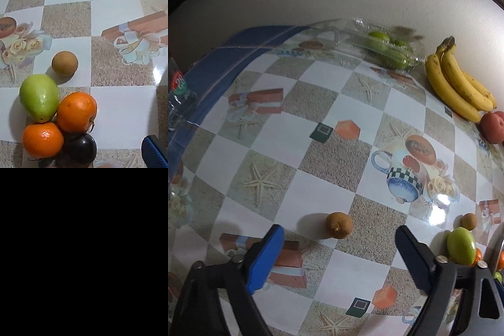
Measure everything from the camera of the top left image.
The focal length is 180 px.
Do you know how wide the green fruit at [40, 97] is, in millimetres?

About 35 millimetres, judging by the image.

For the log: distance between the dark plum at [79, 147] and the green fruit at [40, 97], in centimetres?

5.3 centimetres or so.

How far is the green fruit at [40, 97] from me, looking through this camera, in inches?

Approximately 5.9 inches.

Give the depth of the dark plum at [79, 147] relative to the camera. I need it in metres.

I'd estimate 0.144 metres.

